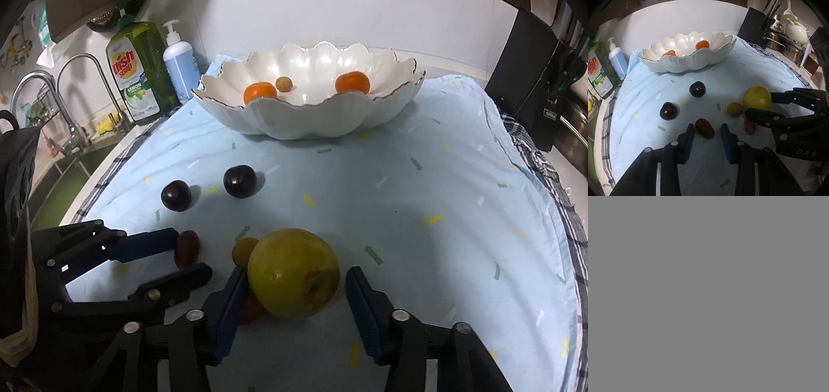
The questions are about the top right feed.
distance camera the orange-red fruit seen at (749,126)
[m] 0.117 m
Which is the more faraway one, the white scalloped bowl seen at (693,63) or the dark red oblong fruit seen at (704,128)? the white scalloped bowl
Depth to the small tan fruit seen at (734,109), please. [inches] 5.1 in
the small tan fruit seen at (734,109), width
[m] 0.024 m
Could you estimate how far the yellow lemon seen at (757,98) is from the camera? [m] 0.111 m
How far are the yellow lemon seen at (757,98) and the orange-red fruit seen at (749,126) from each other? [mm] 41 mm
